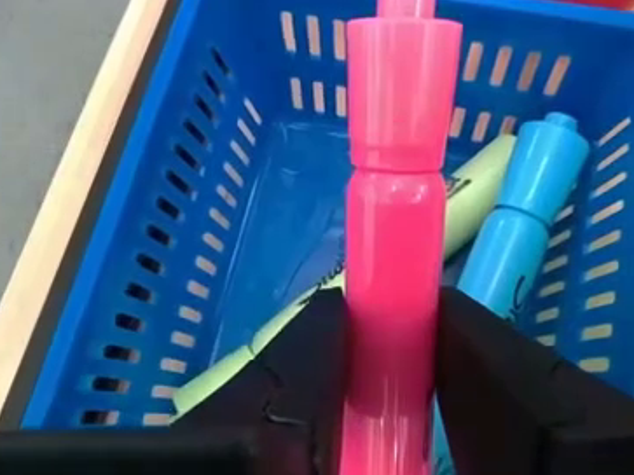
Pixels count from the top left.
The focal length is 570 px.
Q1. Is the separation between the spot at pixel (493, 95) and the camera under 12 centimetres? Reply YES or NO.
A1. NO

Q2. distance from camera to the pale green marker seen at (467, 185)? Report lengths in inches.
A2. 6.1 inches

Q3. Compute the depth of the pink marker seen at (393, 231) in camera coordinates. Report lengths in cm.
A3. 8.9 centimetres

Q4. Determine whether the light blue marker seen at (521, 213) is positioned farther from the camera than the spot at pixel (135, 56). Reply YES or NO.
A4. NO

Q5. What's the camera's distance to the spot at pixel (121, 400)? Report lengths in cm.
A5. 13.5 centimetres

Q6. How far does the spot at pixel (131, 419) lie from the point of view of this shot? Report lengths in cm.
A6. 14.0 centimetres

